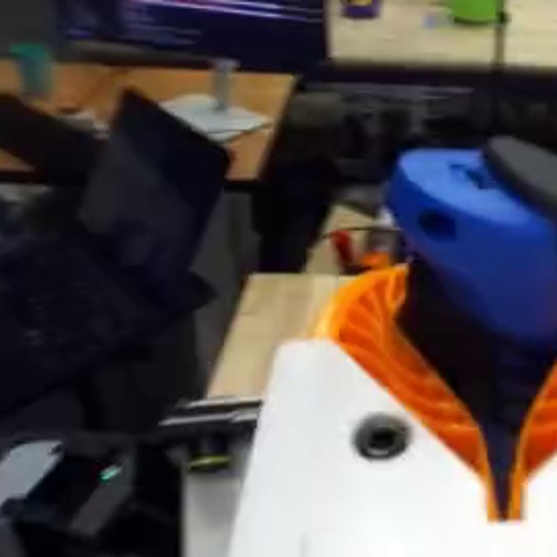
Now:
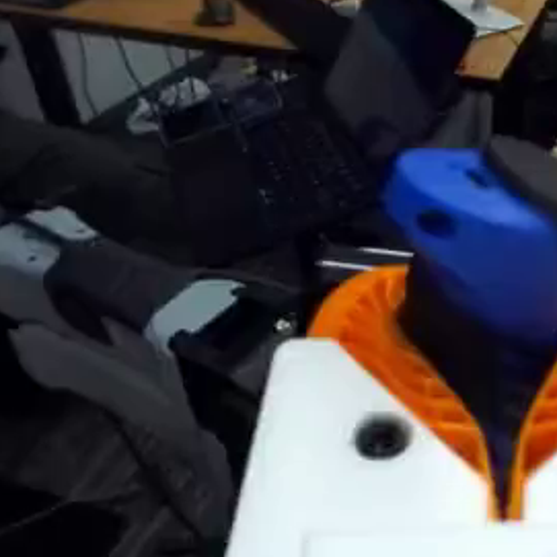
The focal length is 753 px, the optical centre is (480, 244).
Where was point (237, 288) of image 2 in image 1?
[58, 446]
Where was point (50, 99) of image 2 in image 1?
out of view
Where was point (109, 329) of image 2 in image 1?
out of view
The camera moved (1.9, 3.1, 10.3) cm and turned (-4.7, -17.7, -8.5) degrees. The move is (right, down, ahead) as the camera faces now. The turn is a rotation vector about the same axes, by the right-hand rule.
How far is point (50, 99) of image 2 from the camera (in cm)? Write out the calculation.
Match in image 1: out of view, so can't triangulate
Estimated depth: about 233.9 cm
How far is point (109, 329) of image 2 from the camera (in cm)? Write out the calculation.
Match in image 1: out of view, so can't triangulate
Estimated depth: about 44.5 cm
